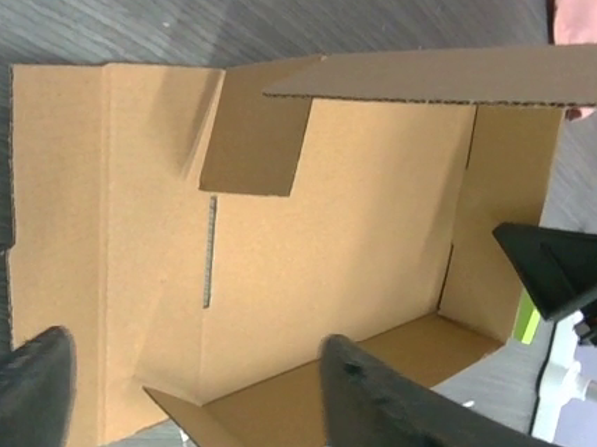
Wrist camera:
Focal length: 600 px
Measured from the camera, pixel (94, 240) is 24.8 cm away.
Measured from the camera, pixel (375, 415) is 10.0 cm away.
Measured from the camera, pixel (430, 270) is 48.7 cm away.
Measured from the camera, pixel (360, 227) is 40.1 cm away.
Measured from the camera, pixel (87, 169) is 23.1 cm away.
